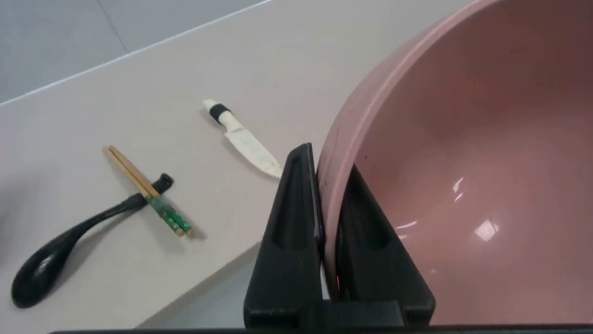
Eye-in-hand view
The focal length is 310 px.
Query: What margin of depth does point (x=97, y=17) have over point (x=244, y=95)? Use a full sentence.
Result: Relative to the camera, point (x=97, y=17) is deeper than point (x=244, y=95) by 82 mm.
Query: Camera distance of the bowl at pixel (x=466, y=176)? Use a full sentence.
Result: Measured from the camera, the bowl at pixel (x=466, y=176) is 149 mm away.
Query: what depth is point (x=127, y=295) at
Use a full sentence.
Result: The image puts point (x=127, y=295) at a depth of 258 mm.
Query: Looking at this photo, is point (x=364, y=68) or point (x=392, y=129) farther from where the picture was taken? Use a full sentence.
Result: Between point (x=364, y=68) and point (x=392, y=129), the object deeper in the scene is point (x=364, y=68).
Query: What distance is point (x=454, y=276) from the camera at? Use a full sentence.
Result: The depth of point (x=454, y=276) is 146 mm.
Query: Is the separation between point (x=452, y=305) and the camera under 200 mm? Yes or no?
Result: yes
